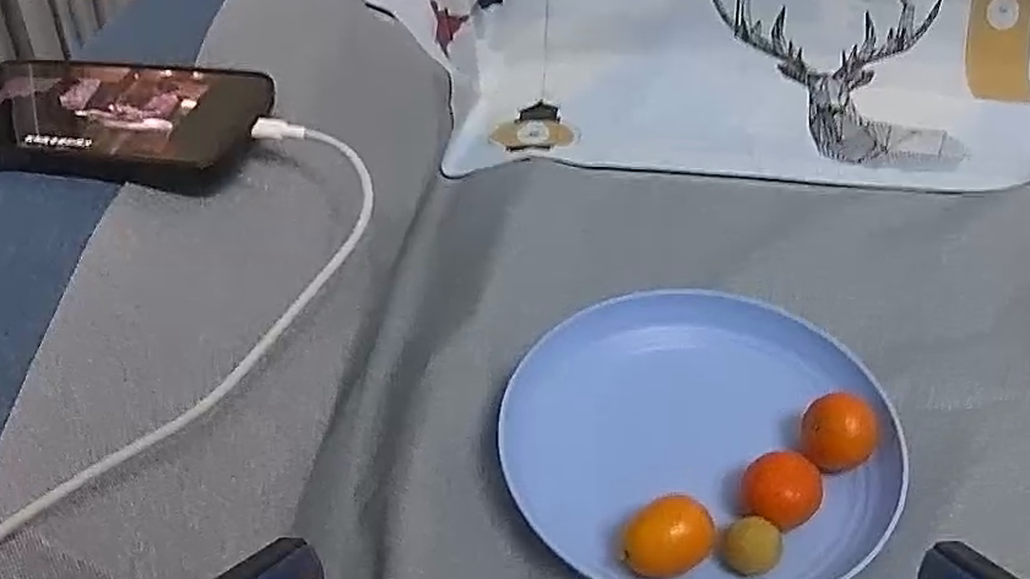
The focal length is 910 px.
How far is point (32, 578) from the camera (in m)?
0.20
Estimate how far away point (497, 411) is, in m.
0.45
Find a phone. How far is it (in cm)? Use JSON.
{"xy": [109, 122], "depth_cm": 33.3}
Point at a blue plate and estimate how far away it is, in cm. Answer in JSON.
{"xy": [654, 393], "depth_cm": 46.6}
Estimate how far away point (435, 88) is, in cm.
52.4
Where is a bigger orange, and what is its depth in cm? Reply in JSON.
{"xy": [776, 487], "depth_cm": 40.4}
